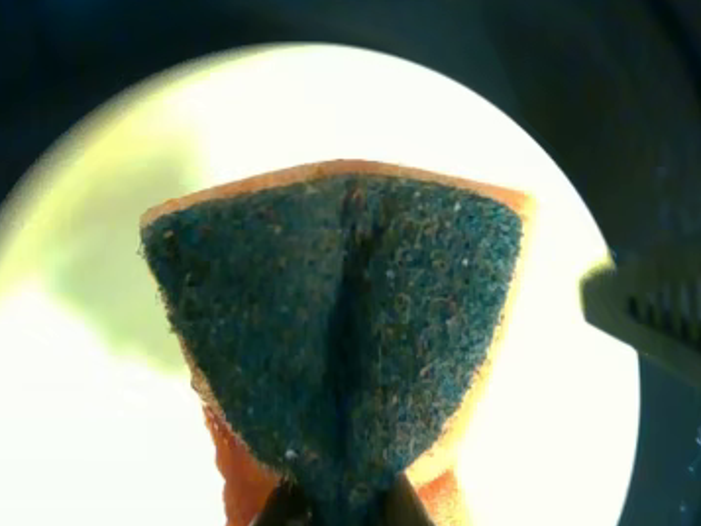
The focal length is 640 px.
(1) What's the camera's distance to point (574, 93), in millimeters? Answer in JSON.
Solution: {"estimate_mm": 228}
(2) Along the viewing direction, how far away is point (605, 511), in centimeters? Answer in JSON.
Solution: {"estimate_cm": 21.9}
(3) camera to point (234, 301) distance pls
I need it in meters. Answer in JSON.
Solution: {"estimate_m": 0.093}
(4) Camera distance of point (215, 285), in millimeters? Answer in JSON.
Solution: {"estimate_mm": 93}
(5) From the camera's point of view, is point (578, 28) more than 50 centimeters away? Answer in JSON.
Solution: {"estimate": false}
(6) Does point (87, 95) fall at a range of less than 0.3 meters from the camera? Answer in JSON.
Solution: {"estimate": true}
